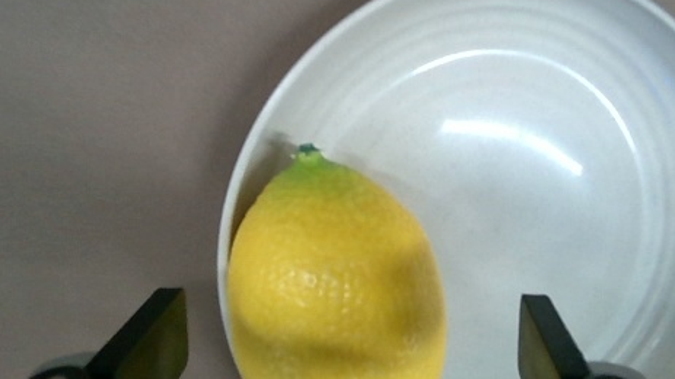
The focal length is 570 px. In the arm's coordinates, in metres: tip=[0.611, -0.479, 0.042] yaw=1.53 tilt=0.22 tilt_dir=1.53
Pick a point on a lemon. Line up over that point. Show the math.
Lemon: pixel (337, 312)
Spot straight below the gripper: (353, 320)
Offset right in the image ≈ -0.006 m
Offset up in the image ≈ 0.011 m
Image right, in the arm's axes = (cos(yaw), sin(yaw)) = (cos(1.53), sin(1.53)) = (0.041, 0.999)
Image up, in the arm's axes = (-sin(yaw), cos(yaw)) = (-0.999, 0.041)
Move = offset right × image right + offset up × image up = -0.006 × (0.041, 0.999) + 0.011 × (-0.999, 0.041) = (-0.011, -0.006) m
Target = tip + move = (0.611, -0.479) + (-0.011, -0.006) = (0.600, -0.485) m
Length of the move = √((-0.011)² + (-0.006)²) = 0.013 m
Lined up before moving (within 0.02 m)? 0.013 < 0.02, so yes
